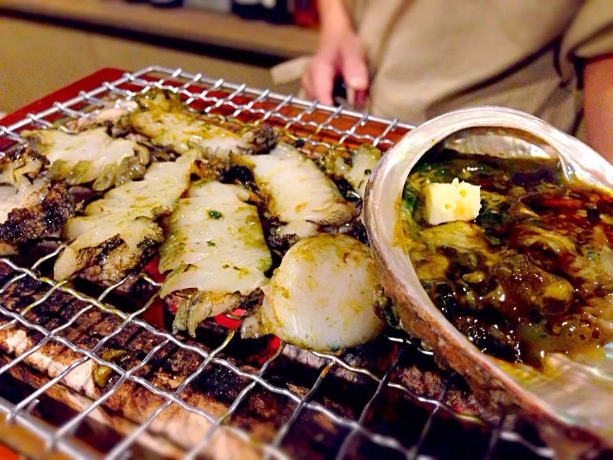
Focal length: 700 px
Does a 3.7 inches opening suffice to grasp the scallop across its width?

Yep

How far back from the lens is the grilled abalone slice at (212, 252)? Use inches. Roughly is fine. Number only.

11

For my depth test, please say which of the seafood piece with green sauce at (192, 129) and the scallop is the farther object.

seafood piece with green sauce

What is the true length of the seafood piece with green sauce at (192, 129), not its size in pixels? Use inches. Roughly is fine. Number only.

3

How long would a straight line from the butter cube at (451, 202) to the seafood piece with green sauce at (192, 129) be? Use inches. Roughly is fine. Number only.

6

